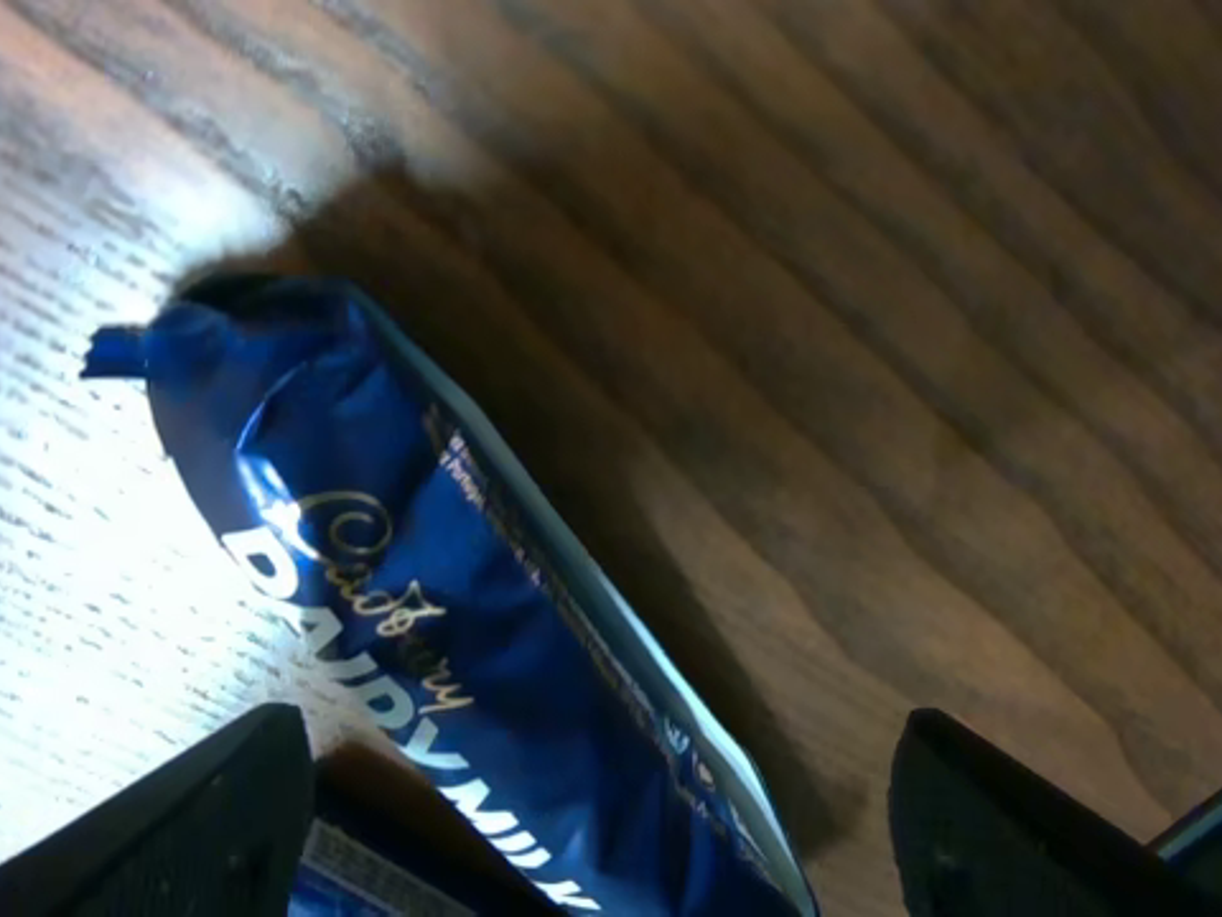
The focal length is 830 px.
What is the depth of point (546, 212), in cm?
10.2
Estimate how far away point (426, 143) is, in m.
0.099
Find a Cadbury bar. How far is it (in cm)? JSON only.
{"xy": [411, 612], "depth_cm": 9.4}
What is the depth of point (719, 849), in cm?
12.3
